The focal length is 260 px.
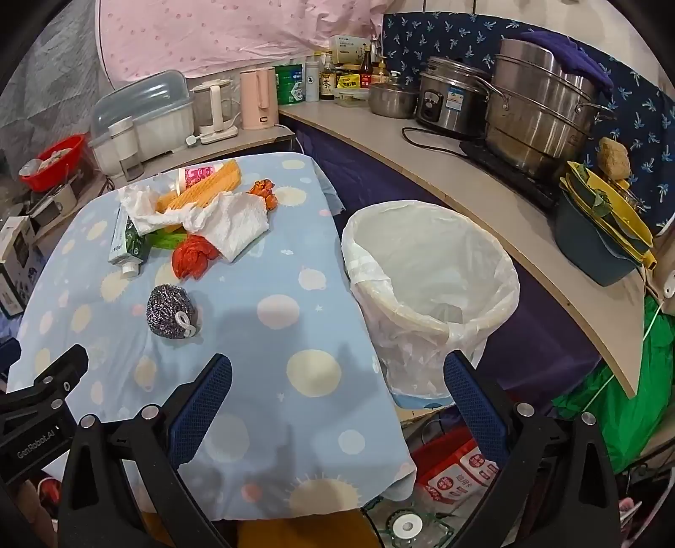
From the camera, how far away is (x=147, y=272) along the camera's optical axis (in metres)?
0.308

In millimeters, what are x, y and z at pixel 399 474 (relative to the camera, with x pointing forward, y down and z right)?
(189, 176, 55)

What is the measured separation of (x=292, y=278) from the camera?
1.060ft

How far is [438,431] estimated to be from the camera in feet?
2.652

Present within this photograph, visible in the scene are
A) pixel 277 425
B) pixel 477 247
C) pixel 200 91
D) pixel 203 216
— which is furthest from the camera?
pixel 200 91

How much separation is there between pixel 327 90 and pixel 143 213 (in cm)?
99.0

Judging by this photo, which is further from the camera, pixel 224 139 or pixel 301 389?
pixel 224 139

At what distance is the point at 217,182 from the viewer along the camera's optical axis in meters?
0.329

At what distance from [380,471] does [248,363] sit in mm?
166

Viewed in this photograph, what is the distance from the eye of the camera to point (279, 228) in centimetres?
38.1

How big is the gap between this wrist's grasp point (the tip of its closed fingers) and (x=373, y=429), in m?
0.136

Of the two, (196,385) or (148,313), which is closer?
(196,385)

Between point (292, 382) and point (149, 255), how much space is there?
30.3 centimetres

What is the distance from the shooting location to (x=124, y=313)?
260mm

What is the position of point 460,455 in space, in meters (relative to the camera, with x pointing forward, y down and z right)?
(0.568, 0.491, 0.344)

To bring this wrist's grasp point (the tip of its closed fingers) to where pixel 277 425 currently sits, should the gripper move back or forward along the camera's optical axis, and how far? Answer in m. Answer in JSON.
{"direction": "forward", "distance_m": 0.079}

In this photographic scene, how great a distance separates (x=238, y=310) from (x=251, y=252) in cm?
9.5

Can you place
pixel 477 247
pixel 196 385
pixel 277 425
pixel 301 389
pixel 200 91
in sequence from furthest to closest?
pixel 200 91 → pixel 477 247 → pixel 301 389 → pixel 277 425 → pixel 196 385

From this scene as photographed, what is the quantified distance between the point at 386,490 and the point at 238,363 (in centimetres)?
25.0

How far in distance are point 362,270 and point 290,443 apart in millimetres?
195

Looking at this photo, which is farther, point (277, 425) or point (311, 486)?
point (277, 425)

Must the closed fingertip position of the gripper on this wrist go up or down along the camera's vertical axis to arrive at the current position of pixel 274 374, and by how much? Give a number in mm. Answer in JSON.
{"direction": "down", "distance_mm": 54}

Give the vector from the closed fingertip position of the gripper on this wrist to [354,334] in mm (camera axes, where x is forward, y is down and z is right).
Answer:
(152, 19, 15)

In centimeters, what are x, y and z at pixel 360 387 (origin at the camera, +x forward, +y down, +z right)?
(24.3, 10.2, 2.1)

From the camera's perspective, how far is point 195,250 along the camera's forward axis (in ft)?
0.953

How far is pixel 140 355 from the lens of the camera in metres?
0.228

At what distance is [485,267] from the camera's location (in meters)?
0.374
